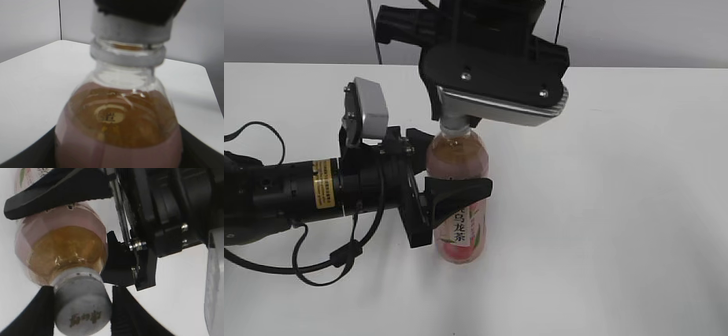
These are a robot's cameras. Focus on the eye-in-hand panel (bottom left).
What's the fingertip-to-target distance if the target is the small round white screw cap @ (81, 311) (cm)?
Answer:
Approximately 1.3 cm
